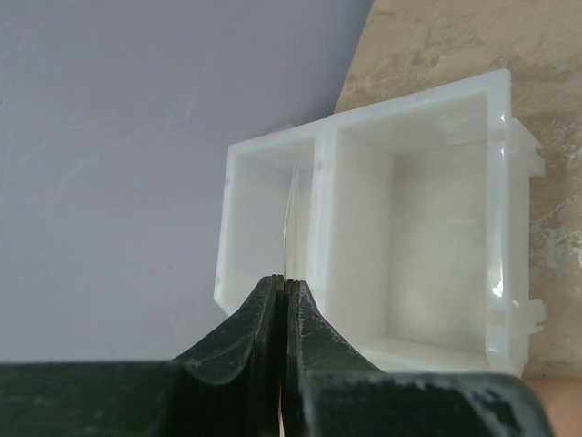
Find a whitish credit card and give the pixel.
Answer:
[291,228]

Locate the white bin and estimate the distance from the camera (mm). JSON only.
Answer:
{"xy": [497, 182], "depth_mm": 185}

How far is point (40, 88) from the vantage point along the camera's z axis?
0.267 metres

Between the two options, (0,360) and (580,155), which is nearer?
(580,155)

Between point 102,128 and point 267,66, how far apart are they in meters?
0.153

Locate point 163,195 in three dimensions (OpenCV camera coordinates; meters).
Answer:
(-0.111, -0.020, 0.345)

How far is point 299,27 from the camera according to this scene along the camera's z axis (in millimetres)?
365

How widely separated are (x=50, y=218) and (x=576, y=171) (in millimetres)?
359

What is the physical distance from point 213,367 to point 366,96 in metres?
0.330

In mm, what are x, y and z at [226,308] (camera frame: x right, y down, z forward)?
(-56, 78, 344)

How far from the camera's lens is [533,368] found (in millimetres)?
229

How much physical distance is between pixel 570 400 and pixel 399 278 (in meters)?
0.130

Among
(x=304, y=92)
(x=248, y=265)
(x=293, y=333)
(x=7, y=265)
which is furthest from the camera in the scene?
(x=304, y=92)

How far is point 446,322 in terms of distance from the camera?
27.0cm

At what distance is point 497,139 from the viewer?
188mm

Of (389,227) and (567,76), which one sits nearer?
(567,76)

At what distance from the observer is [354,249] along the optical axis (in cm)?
27.6

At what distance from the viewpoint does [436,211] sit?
0.288 meters

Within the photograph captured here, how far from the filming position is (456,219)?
0.902ft
